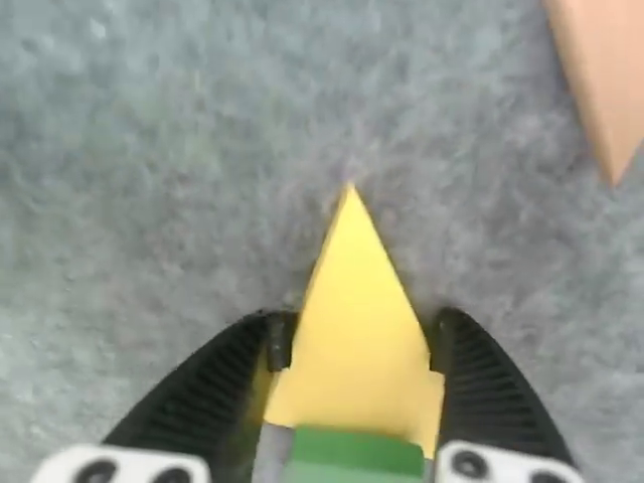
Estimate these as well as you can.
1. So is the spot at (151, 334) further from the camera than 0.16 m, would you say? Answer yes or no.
No.
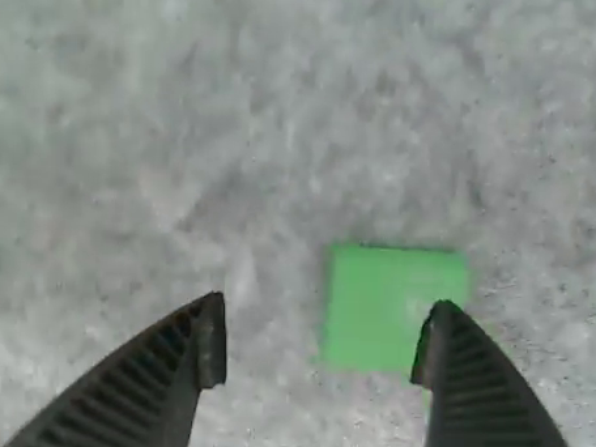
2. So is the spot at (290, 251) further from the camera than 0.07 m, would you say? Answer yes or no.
Yes.
